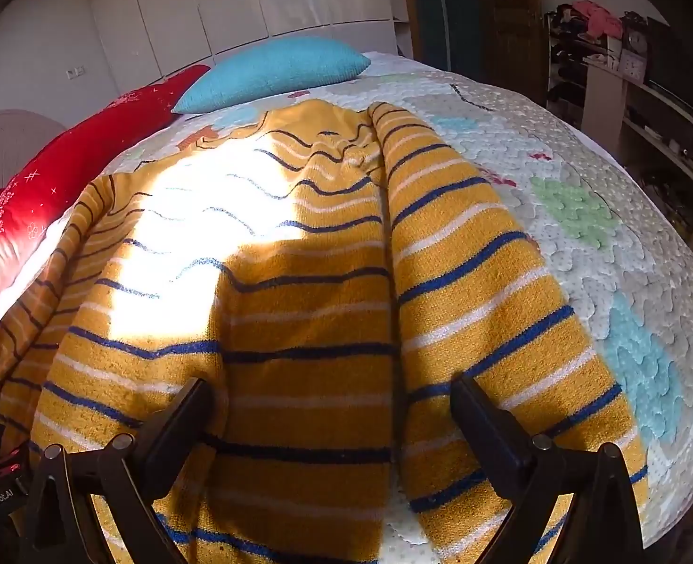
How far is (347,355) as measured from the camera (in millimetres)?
111

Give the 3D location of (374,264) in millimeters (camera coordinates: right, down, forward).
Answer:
(14, -9, 142)

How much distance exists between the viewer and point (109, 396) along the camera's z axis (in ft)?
0.302

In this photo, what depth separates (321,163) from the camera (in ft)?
0.685

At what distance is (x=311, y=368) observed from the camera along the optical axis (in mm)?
109

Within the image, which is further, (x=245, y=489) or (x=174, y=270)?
(x=174, y=270)

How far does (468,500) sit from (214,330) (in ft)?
0.390

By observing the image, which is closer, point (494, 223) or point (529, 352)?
point (529, 352)

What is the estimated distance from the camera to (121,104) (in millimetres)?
526

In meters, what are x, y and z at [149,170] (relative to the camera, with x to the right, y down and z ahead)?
(-0.287, -0.170, 0.332)

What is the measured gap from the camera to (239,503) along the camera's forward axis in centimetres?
7.5

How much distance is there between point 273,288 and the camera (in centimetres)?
13.5

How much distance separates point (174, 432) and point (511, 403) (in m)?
0.113

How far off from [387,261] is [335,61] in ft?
1.768

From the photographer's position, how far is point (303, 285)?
0.137 meters

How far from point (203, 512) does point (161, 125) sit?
98.2 centimetres

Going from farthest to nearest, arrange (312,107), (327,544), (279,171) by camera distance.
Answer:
(312,107), (279,171), (327,544)

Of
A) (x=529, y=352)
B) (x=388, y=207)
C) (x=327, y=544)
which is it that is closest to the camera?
(x=327, y=544)

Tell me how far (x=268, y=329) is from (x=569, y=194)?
24.2 centimetres

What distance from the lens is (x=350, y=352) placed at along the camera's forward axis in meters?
0.112

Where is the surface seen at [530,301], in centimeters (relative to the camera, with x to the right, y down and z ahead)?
(7.4, 0.7, 9.9)

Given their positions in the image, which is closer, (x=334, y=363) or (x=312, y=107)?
(x=334, y=363)

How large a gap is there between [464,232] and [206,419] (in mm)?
134
